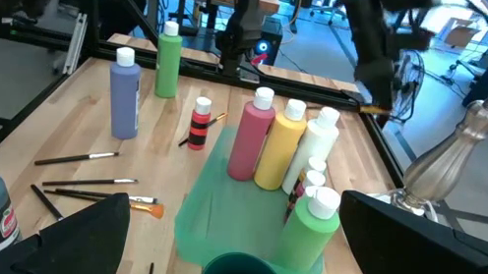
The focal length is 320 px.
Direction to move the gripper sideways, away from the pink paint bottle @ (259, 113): left.
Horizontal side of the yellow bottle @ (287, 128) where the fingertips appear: left
